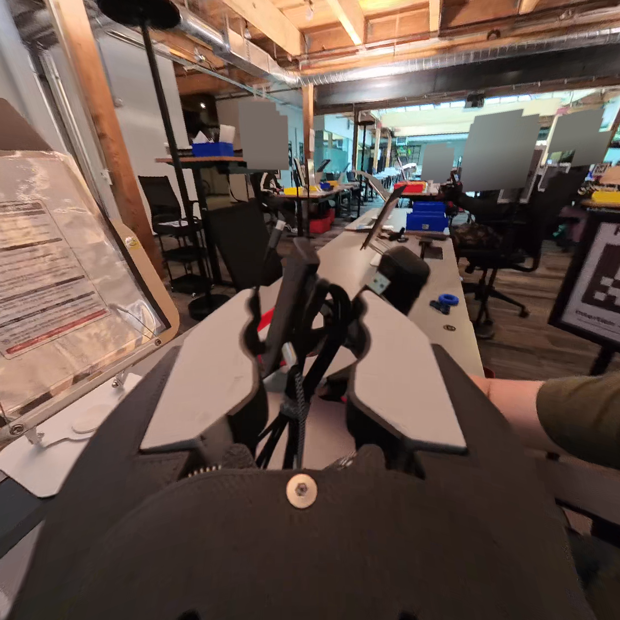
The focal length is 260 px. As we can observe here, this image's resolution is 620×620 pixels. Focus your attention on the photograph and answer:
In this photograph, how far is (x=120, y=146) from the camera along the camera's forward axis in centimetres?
243.5

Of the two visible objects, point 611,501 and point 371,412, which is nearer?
point 371,412

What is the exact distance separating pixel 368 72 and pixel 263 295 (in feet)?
19.167

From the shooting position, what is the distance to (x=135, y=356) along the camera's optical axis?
42.2cm

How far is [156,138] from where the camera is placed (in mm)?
4667

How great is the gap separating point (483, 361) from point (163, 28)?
2.849 m

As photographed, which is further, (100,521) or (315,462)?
(315,462)

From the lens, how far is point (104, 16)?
2.628m

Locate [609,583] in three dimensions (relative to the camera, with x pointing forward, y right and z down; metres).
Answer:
(0.318, 0.367, 0.334)

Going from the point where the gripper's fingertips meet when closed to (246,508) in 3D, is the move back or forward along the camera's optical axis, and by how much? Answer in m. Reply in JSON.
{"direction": "back", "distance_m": 0.096}

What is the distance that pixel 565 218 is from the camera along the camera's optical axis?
12.016ft

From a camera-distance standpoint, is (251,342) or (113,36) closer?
(251,342)

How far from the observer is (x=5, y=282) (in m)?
0.322

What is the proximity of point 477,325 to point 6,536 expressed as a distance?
93.08 inches

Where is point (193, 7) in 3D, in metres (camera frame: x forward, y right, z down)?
(3.754, -1.675, -4.360)

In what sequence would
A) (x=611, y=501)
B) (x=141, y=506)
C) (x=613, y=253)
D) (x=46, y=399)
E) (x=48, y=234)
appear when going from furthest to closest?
(x=613, y=253) → (x=611, y=501) → (x=48, y=234) → (x=46, y=399) → (x=141, y=506)

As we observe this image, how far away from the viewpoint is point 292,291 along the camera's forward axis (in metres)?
0.148

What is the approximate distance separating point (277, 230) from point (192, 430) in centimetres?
46.4

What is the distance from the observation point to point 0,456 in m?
0.417

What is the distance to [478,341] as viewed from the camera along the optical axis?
1.860 m

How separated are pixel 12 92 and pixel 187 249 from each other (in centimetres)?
246.5

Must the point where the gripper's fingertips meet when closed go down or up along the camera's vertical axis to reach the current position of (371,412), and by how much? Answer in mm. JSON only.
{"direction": "down", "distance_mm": 36}

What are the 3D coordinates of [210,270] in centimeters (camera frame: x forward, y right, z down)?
(304.2, -116.1, -46.6)

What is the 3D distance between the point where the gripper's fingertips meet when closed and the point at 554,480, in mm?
648

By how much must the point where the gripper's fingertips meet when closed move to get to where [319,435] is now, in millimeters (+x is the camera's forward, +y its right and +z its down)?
(304, 17, 226)

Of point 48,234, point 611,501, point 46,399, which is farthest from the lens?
point 611,501

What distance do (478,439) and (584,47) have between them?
7.006 m
